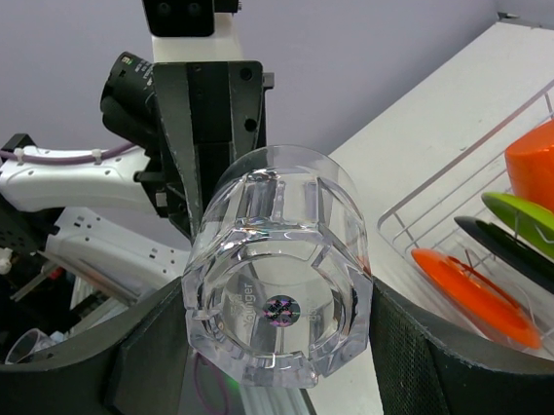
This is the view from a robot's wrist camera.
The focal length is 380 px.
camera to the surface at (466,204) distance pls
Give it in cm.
55

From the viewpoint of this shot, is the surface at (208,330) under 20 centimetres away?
Yes.

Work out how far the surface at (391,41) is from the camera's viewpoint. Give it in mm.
790

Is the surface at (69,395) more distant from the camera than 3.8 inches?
No.

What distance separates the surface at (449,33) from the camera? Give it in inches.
32

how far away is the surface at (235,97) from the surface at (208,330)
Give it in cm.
15

